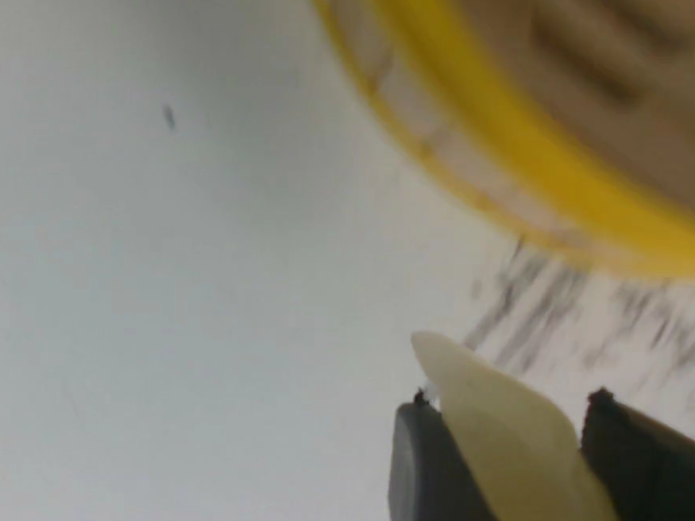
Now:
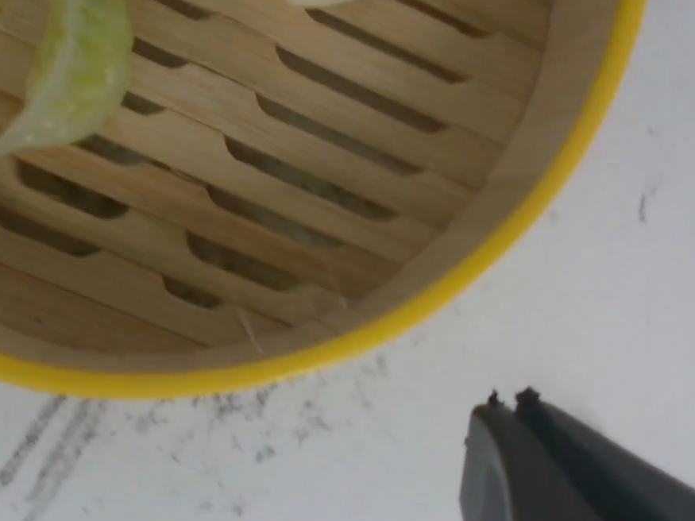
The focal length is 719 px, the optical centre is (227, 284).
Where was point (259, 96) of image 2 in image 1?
out of view
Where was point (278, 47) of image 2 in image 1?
out of view
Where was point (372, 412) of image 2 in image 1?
out of view
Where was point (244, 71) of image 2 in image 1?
out of view
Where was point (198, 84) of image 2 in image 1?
out of view
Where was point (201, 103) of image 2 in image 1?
out of view
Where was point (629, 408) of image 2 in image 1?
out of view
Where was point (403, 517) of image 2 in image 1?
out of view
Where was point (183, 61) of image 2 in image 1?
out of view
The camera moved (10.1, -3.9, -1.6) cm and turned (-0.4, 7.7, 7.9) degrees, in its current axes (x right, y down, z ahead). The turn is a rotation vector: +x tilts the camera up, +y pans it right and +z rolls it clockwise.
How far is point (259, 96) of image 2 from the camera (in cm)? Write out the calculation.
Same point in image 1: out of view, so can't triangulate
Depth by eye: about 19.3 cm
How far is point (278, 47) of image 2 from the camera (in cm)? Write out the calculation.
Same point in image 1: out of view, so can't triangulate
Depth by eye: about 19.2 cm
